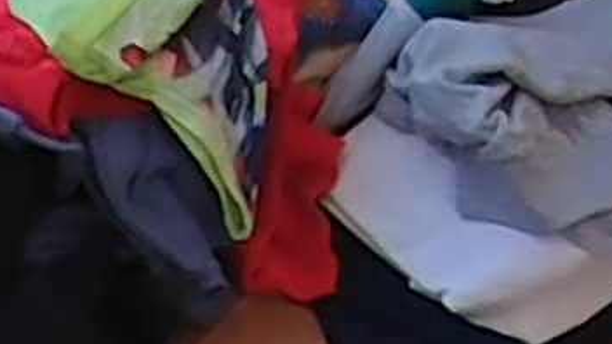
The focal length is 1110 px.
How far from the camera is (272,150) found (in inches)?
33.66

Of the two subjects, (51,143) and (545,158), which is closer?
(51,143)

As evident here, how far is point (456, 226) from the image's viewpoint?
2.736 feet

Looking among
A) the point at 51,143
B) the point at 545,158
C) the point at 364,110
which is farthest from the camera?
the point at 364,110

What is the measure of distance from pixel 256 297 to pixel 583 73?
309mm

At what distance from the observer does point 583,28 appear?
94.1 cm

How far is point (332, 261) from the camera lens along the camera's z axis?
0.880m

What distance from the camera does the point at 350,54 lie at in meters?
0.937

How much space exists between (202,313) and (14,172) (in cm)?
17.4

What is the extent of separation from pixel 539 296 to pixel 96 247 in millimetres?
318

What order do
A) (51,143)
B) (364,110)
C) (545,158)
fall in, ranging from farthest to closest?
(364,110), (545,158), (51,143)

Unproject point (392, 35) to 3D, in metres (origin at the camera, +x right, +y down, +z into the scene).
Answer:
(0.070, -0.112, 0.914)

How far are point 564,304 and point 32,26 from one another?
1.413 feet

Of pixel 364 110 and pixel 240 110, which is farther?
pixel 364 110

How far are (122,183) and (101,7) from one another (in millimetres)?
121

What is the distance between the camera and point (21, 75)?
75.0 centimetres

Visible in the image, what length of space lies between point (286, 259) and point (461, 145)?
0.164 metres

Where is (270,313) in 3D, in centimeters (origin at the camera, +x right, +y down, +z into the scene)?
(-2.7, 10.8, 85.2)

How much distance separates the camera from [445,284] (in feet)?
2.648

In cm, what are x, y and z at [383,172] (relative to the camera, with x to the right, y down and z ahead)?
(6.1, 0.1, 88.2)

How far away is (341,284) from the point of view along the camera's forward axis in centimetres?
87.5

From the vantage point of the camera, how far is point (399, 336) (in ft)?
2.756
